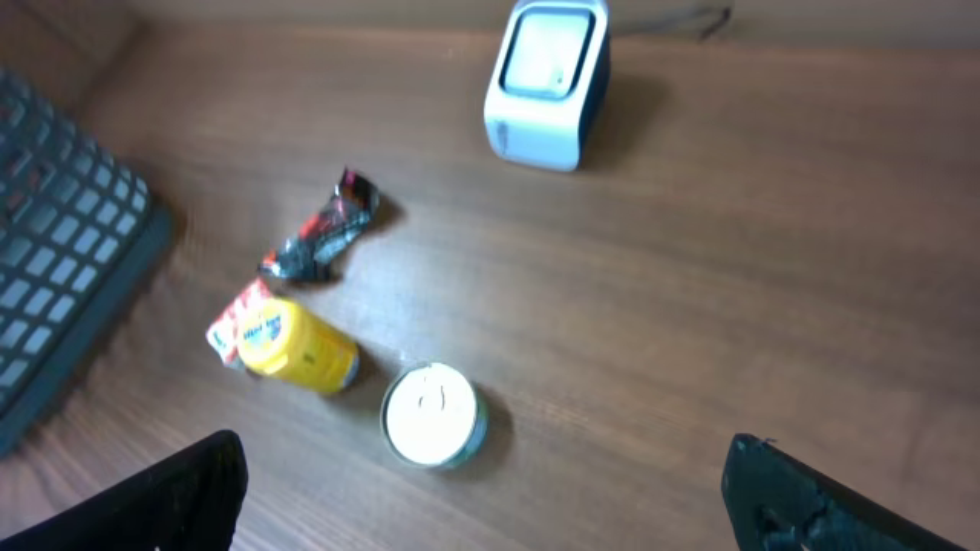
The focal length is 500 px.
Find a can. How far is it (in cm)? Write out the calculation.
Location: (434, 410)
Endpoints: (382, 415), (486, 415)
Apparent size = 486 - 382 = 104 px
Physical size ≈ 7.8 cm
Distance = focal length × physical size / apparent size = 500 × 7.8 / 104 = 37.5 cm
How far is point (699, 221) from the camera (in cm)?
39.7
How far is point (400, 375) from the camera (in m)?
0.38
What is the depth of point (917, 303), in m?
0.33
